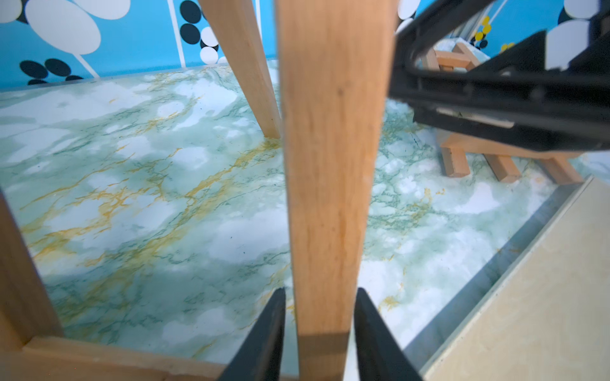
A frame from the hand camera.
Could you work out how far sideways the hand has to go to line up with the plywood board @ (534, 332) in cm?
16.5 right
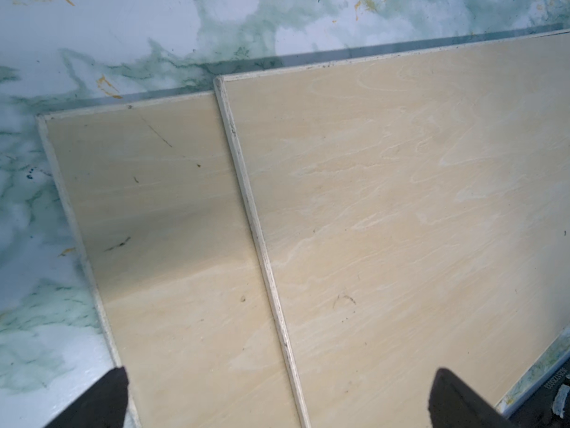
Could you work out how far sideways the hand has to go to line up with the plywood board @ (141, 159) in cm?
6.4 left
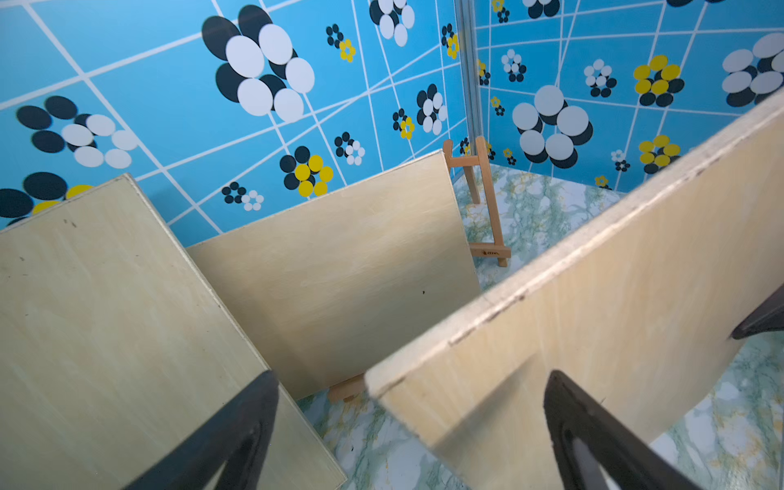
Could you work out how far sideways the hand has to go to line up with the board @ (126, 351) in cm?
31.4 left
